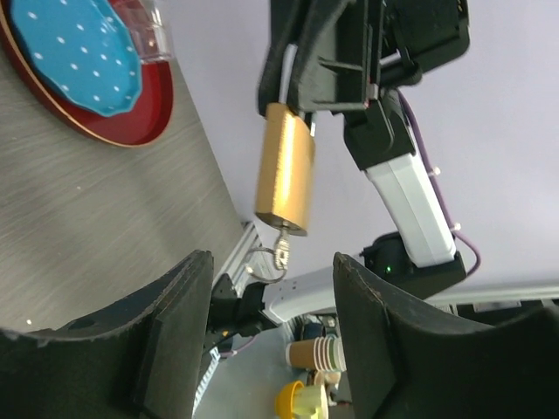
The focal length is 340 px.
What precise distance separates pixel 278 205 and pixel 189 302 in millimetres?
56

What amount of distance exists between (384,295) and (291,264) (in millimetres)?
885

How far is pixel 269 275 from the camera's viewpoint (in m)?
0.981

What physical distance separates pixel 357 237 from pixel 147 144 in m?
0.554

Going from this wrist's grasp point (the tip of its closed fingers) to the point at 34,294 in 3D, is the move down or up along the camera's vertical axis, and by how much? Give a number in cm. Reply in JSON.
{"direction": "down", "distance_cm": 7.5}

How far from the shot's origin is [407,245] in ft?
1.451

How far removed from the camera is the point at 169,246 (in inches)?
23.95

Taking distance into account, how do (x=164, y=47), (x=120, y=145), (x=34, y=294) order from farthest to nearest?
1. (x=164, y=47)
2. (x=120, y=145)
3. (x=34, y=294)

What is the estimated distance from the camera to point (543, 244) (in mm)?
764

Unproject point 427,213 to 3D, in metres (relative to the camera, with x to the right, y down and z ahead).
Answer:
(0.171, 0.002, 0.397)

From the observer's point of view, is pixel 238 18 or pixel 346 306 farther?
pixel 238 18

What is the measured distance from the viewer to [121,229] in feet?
1.683

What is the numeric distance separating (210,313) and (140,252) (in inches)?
7.87

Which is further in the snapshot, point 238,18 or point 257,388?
point 257,388

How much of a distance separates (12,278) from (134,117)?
12.20 inches

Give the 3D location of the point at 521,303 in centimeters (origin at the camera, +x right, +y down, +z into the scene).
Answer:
(65.1, 24.9, 91.6)

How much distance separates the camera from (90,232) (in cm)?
46.1

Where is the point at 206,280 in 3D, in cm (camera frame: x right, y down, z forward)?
(-2.7, 2.5, 12.5)

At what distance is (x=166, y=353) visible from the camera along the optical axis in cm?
7.9

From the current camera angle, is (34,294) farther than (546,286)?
No

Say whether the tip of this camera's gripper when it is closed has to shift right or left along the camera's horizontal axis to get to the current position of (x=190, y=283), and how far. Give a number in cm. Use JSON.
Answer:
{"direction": "left", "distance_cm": 2.3}

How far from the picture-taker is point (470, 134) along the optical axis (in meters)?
0.695

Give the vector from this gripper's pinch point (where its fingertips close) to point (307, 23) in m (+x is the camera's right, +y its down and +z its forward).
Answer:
(0.016, -0.109, 0.014)

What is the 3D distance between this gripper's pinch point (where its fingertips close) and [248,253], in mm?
740

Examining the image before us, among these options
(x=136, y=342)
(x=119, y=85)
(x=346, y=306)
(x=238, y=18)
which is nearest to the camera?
(x=136, y=342)

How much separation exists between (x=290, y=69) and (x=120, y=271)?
0.439 meters

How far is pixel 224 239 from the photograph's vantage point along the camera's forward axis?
2.600 feet
